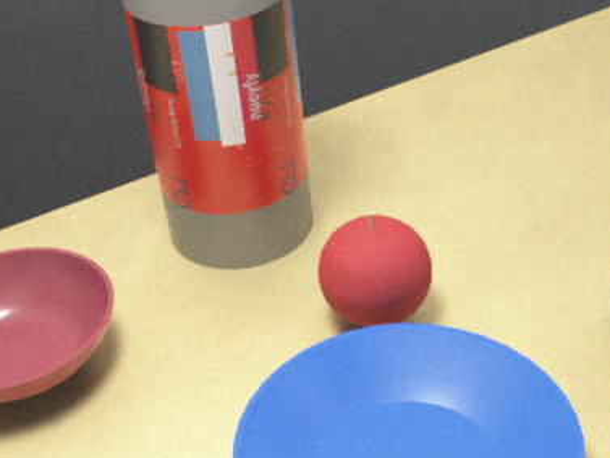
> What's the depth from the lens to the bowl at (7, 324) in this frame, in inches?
23.6 in
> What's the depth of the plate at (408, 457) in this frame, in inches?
19.7 in
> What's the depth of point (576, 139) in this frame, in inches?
27.8 in
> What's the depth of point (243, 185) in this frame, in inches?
23.4 in
